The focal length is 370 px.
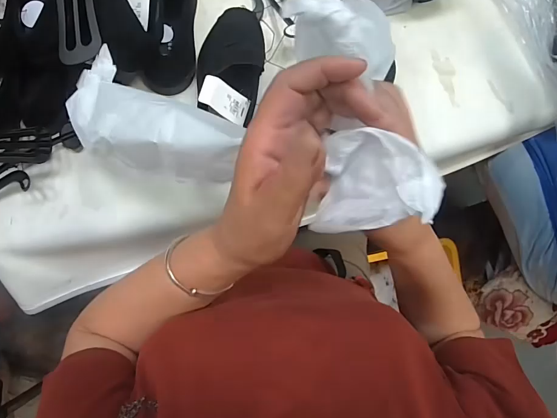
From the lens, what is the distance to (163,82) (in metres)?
0.48

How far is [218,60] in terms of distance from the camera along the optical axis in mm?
525

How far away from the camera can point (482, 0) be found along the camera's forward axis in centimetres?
67.5

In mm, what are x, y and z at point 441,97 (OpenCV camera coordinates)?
(287, -184, 586)

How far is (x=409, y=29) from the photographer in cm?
60.0

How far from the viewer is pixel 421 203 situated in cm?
19.5

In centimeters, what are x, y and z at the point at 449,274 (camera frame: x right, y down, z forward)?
(15.9, 6.5, 32.0)

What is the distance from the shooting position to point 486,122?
605mm

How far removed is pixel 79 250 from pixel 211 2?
0.44 m

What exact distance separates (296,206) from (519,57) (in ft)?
2.53

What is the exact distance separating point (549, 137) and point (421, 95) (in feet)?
1.33

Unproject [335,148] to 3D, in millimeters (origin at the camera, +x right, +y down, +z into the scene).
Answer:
(34, -35, 217)

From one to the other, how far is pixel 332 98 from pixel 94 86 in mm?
267

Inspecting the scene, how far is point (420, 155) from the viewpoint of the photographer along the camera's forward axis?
205 mm

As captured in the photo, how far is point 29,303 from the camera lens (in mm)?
459

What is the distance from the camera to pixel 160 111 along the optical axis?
294mm
